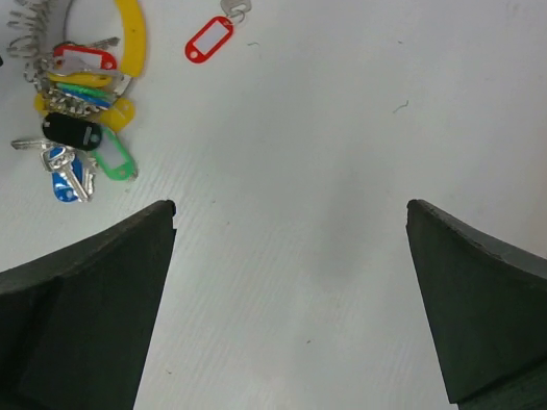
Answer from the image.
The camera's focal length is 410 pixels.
To move the view from the red tag at (214, 35) over to the red-tagged key at (98, 58), should the frame pan right or left?
A) right
B) left
B)

Which object has less sideways clearance from the picture's left border, the red tag at (214, 35) or the red-tagged key at (98, 58)?
A) the red tag
B) the red-tagged key
B)

